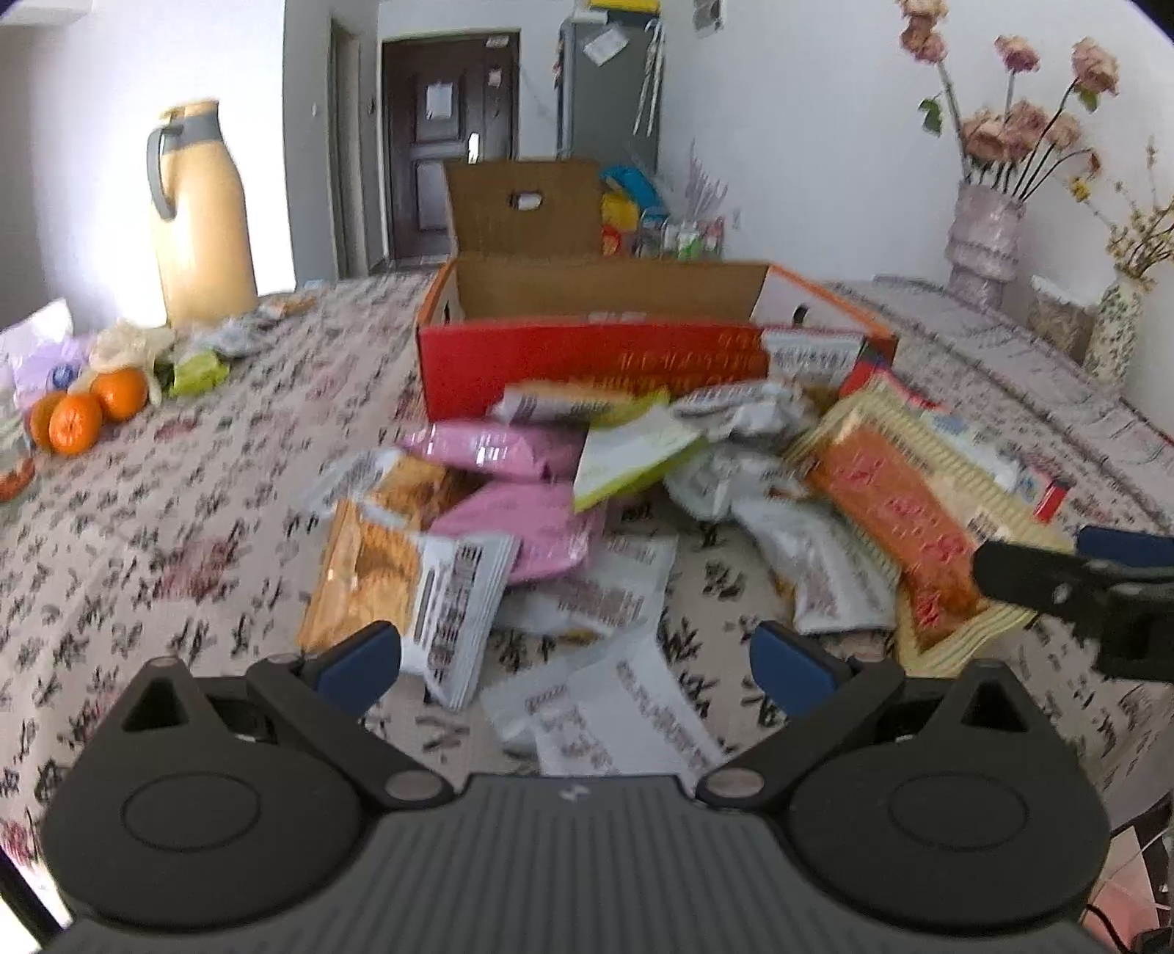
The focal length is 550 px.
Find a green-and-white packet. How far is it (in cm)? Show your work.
Pixel: (632, 456)
Endpoints: (576, 474), (698, 427)
Span in pixels = sqrt((698 - 576)^2 + (474 - 427)^2) = 131 px
True span: about 5.3 cm
Depth = focal length * true span / span in pixels = 550 * 5.3 / 131 = 22.3 cm
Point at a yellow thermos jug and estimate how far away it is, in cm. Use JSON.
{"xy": [199, 221], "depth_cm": 49.3}
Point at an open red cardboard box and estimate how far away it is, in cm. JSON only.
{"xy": [588, 360], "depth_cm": 31.6}
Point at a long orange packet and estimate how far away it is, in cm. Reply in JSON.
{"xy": [903, 514], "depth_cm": 21.8}
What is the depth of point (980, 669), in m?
0.072
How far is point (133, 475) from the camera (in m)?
0.287
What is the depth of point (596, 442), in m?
0.238
